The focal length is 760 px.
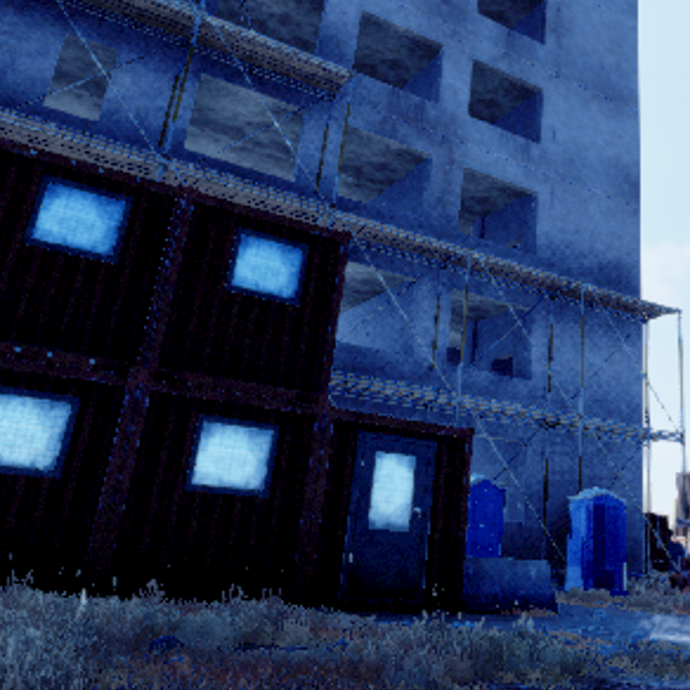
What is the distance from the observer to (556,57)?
984 inches

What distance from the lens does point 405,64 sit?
25.3 meters

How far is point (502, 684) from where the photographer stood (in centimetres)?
606

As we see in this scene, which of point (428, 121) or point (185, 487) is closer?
point (185, 487)

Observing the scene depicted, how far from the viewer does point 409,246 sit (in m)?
20.6

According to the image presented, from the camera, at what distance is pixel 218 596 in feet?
33.5

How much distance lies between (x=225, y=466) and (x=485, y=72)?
1923 cm

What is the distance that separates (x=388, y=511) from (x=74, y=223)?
5728mm

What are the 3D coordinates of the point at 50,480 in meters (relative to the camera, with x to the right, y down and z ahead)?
(-3.21, 1.44, 9.71)

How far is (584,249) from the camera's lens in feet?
78.8

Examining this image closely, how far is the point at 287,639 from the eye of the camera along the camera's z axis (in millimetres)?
7506

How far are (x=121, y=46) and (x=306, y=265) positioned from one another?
1113 centimetres

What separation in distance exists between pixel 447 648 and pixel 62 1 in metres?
17.6

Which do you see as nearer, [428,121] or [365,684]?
[365,684]

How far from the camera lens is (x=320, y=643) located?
7.56 m

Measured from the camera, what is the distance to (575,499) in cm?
1964

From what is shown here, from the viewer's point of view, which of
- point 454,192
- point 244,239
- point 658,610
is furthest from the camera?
point 454,192

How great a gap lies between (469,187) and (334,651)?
66.3 ft

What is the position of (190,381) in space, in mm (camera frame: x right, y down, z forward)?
(-1871, 381, 10437)

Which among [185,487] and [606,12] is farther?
[606,12]

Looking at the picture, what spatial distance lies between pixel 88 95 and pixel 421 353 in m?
12.3

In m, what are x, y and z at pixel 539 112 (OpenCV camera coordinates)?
(6.75, -8.03, 24.41)

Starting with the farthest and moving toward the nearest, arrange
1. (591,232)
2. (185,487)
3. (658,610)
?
(591,232) → (658,610) → (185,487)
